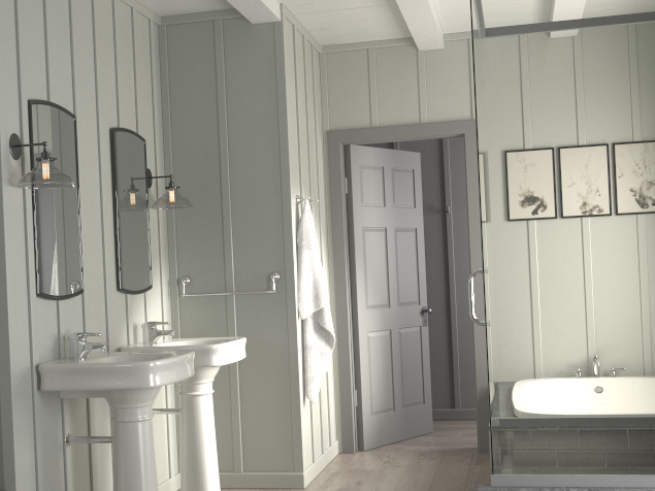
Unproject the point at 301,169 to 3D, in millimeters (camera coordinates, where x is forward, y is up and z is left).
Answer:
(5518, 457, 155)

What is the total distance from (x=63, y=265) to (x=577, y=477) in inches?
93.5

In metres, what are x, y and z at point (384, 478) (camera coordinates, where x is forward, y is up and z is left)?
(5.37, -1.38, -0.33)

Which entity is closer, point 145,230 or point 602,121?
point 602,121

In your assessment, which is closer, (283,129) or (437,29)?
(283,129)

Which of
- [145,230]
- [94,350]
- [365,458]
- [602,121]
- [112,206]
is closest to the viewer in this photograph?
[602,121]

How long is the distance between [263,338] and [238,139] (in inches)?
45.8

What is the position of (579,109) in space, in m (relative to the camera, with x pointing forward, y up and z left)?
(3.12, 0.46, -0.86)

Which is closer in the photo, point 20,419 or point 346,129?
point 20,419

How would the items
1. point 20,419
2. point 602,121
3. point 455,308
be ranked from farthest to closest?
point 455,308
point 20,419
point 602,121

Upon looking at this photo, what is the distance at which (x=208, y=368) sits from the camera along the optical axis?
4683 millimetres

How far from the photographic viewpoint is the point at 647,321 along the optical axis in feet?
10.1

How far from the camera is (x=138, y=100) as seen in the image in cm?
504

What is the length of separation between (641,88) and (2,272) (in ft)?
8.22

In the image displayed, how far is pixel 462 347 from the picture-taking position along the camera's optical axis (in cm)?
733

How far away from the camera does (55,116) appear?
4.10 m

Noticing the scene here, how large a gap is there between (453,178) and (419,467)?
8.67 feet

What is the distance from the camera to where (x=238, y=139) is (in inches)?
209

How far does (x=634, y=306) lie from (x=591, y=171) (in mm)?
479

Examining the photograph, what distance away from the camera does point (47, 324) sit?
3.95 m

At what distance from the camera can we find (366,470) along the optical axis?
5.58m

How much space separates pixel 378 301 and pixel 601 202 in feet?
11.1

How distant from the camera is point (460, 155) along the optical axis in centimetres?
737
